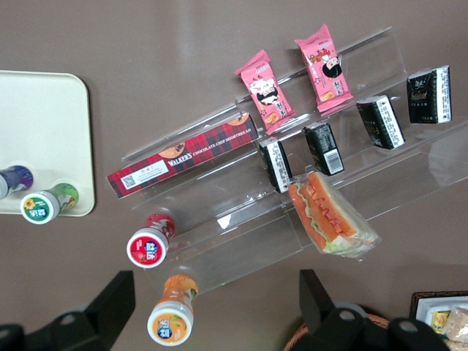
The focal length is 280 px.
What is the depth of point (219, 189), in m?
0.542
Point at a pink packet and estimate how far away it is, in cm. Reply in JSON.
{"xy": [257, 74], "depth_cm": 44.4}
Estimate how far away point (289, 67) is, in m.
0.507
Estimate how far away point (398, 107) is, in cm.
50.4
